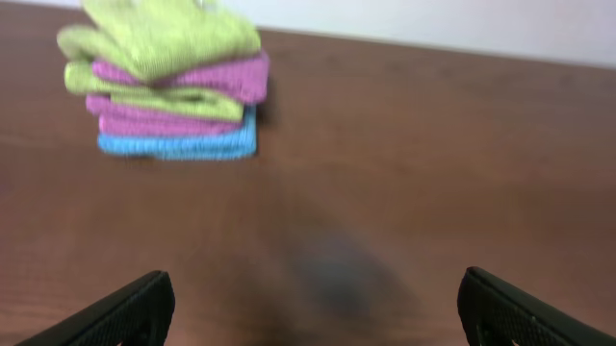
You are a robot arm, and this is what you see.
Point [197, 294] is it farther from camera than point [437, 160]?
no
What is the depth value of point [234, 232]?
about 0.291m
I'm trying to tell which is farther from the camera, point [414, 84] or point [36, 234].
point [414, 84]
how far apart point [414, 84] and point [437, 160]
about 0.172m
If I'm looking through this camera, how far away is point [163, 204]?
about 0.303m
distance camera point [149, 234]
about 0.280m
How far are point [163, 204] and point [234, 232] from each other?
about 0.077m
